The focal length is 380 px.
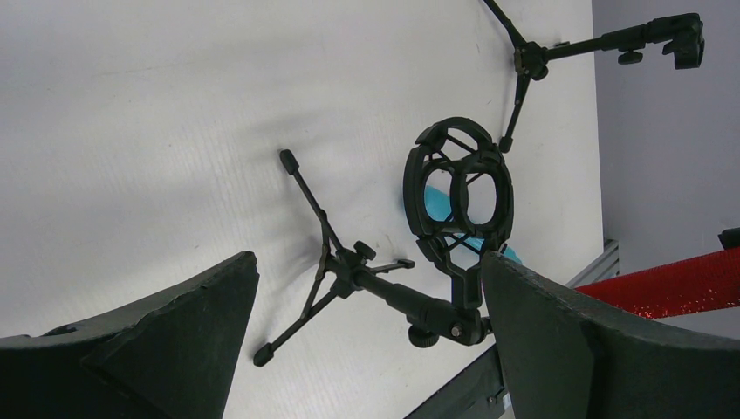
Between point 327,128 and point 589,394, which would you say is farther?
point 327,128

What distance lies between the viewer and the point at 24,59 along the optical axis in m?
0.240

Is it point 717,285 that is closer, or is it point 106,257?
point 717,285

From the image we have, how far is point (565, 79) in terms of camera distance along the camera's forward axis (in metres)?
0.588

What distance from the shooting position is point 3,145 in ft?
0.783

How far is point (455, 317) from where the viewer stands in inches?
9.12

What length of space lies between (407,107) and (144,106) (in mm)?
252

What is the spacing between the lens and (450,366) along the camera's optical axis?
1.682 feet

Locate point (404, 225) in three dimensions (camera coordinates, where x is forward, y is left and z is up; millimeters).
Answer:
(437, -34, -14)

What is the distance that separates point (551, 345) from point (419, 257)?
0.365 metres

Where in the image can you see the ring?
(459, 188)

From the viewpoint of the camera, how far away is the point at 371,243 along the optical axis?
41.3cm

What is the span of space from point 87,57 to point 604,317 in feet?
1.084

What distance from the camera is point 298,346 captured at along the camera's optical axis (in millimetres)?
376

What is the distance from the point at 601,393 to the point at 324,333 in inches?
13.65

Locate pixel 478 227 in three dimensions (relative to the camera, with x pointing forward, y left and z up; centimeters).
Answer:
(22.9, -6.2, -0.8)

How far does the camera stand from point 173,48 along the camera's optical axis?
0.936 feet

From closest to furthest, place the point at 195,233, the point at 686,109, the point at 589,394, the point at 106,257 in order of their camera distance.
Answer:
the point at 589,394, the point at 106,257, the point at 195,233, the point at 686,109
